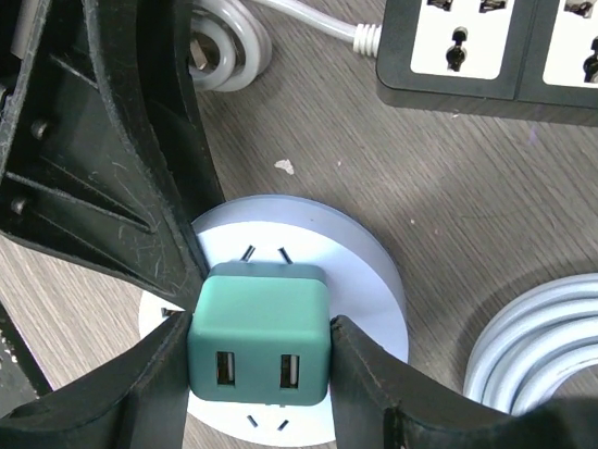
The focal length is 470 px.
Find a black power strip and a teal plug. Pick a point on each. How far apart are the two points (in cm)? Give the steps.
Black power strip: pixel (595, 82), depth ≈ 17.5 cm
Teal plug: pixel (259, 336), depth ≈ 12.4 cm
Difference in the image plane ≈ 15.3 cm
Depth difference = 17.5 - 12.4 = 5.1 cm
Straight-line distance = sqrt(difference in the image plane^2 + depth difference^2) = sqrt(15.3^2 + 5.1^2) = 16.1 cm
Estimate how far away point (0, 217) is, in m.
0.152
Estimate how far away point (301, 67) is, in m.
0.231
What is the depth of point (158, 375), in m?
0.097
